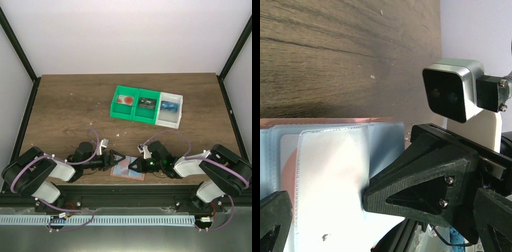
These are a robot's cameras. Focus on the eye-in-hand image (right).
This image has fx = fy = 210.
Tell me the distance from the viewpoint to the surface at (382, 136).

Looks like 161 millimetres.

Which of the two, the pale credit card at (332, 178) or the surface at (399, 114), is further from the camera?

The farther one is the surface at (399, 114).

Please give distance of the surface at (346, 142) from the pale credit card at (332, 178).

Estimated: 22 millimetres.

